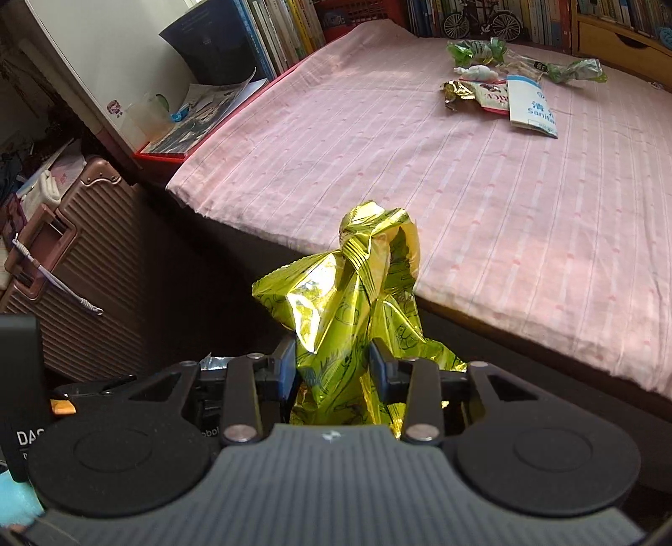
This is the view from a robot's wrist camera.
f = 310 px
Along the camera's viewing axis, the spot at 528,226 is 22.7 cm out.
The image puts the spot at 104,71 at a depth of 42.3 cm.
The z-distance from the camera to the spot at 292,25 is 55.1 cm.
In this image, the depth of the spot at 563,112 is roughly 28.3 cm.
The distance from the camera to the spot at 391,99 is 39.5 cm.
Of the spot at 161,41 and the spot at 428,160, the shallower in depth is the spot at 428,160.
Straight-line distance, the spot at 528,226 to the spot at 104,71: 77.3 cm.
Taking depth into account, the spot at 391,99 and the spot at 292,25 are 39.0 cm apart.
